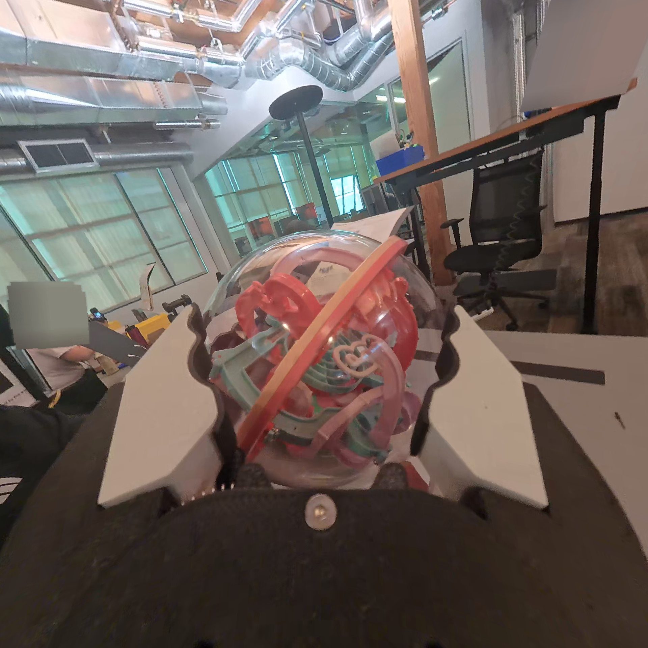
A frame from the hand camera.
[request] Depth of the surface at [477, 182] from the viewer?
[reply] About 7.0 feet.
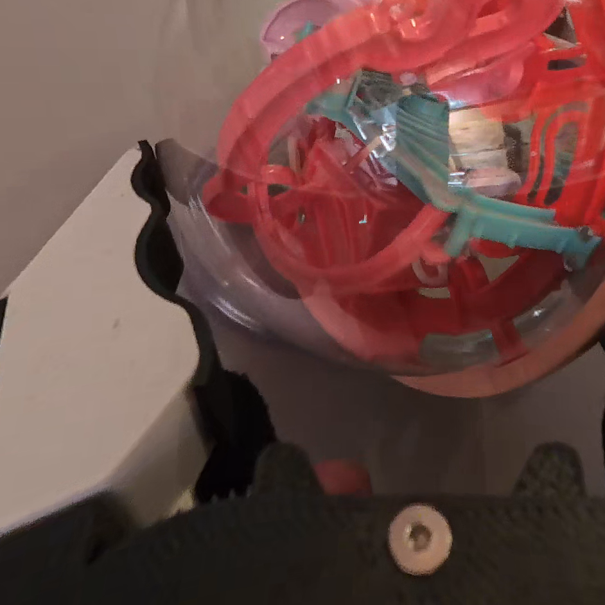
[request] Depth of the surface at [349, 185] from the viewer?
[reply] About 0.4 feet.
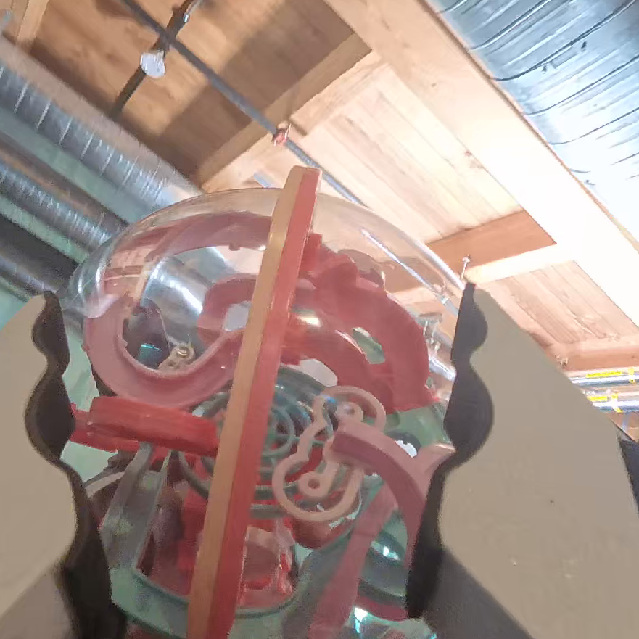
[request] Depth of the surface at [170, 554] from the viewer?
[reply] About 0.4 feet.
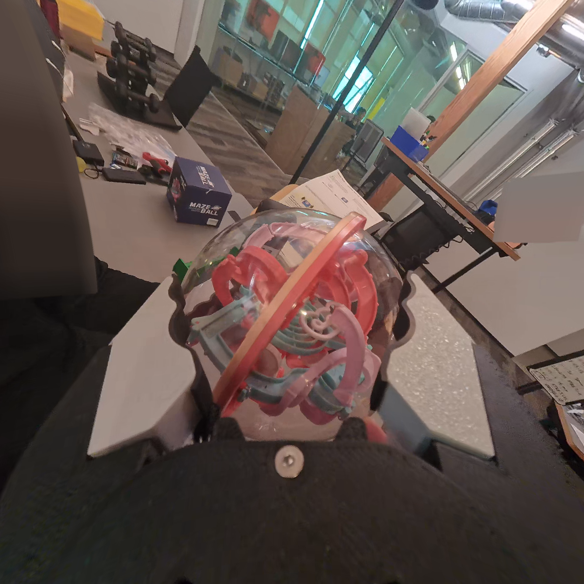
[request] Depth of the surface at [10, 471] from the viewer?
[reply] About 1.0 feet.
